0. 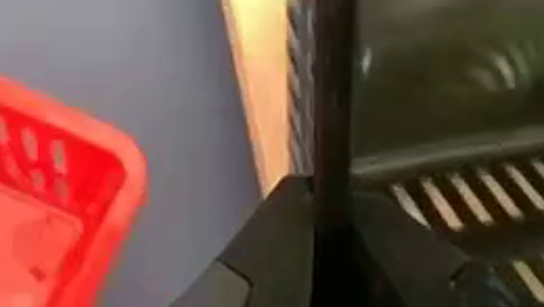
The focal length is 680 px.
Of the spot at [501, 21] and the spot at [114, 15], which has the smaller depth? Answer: The spot at [501, 21].
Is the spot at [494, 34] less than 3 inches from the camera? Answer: No.
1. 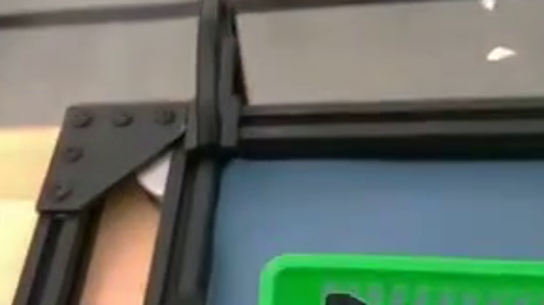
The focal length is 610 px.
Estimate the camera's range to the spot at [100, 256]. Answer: 10 inches.
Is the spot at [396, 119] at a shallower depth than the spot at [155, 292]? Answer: No.
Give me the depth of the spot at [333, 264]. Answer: 8 inches.
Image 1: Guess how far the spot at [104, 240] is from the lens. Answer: 11 inches.
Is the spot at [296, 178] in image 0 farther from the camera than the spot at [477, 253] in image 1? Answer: No.
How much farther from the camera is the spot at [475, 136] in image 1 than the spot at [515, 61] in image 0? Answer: 5 inches.
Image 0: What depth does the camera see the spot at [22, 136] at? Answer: 6 inches.
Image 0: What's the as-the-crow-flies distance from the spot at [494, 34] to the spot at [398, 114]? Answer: 1 inch.
